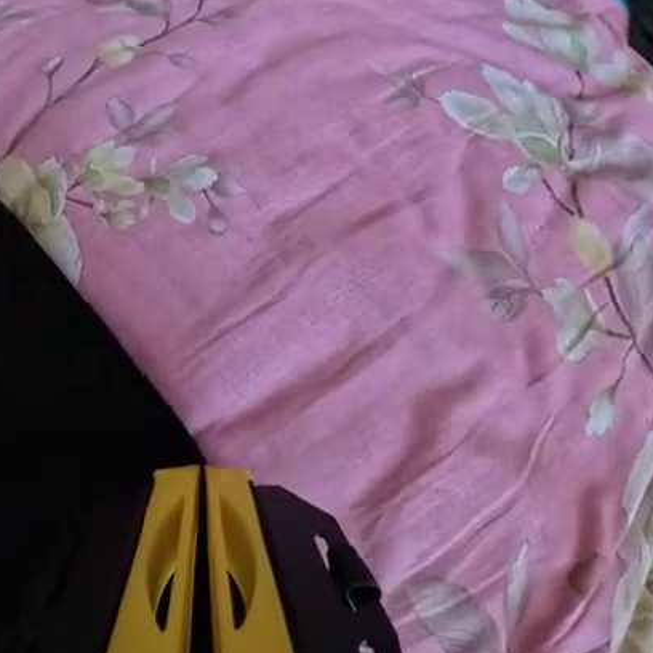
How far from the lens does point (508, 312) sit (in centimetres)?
21.0

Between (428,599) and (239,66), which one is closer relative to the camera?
(428,599)

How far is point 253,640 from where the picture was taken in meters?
0.06

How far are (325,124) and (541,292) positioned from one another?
0.421 feet

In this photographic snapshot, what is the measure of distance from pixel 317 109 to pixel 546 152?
0.437 feet

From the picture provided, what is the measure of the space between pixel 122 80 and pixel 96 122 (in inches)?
1.21

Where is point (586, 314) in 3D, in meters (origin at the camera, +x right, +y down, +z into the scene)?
(0.134, -0.014, 0.222)

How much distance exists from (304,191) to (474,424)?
122mm

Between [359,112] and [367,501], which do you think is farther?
[359,112]

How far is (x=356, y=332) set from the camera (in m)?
0.19

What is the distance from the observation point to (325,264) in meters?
0.19

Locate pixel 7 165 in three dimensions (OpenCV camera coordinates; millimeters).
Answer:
(-145, -91, 182)

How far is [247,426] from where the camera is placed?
0.543 feet

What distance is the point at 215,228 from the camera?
0.19 meters

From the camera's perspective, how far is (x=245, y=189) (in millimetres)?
197

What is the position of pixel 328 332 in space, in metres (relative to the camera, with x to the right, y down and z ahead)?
(0.001, 0.002, 0.183)

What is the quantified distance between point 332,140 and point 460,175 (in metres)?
0.07

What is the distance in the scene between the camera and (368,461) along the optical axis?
17.0 centimetres

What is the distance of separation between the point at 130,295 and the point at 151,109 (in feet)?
0.33

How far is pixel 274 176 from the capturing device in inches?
7.96
